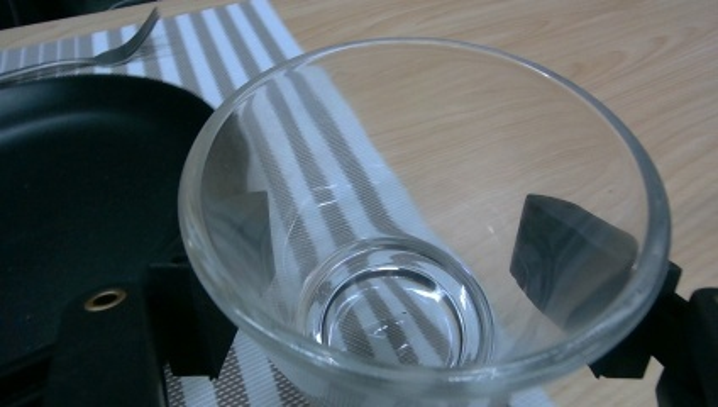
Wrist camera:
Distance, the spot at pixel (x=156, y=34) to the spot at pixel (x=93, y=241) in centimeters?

21.1 cm

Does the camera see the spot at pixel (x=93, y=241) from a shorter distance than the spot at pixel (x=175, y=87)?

yes

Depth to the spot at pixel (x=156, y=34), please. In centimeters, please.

31.2 cm

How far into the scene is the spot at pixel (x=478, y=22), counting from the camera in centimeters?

31.1 cm

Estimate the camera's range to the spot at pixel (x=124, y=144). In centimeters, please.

22.0 cm

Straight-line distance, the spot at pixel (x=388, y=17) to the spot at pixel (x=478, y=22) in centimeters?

7.6 cm

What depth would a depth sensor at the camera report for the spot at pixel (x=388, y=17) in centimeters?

31.8 cm

